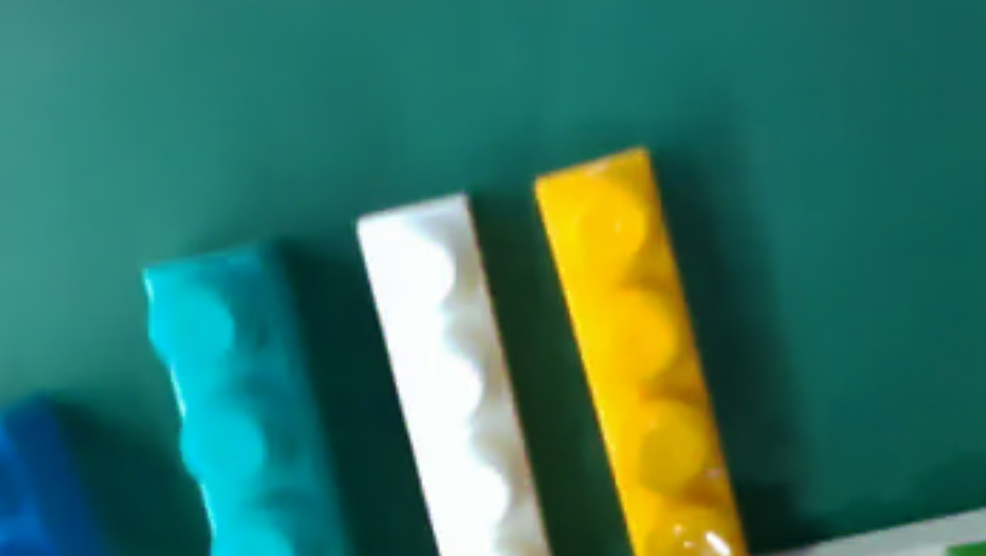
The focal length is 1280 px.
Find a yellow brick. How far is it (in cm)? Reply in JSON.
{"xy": [599, 198], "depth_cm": 34.0}
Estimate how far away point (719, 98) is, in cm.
36.9
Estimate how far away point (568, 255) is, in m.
0.350
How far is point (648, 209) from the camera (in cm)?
34.2
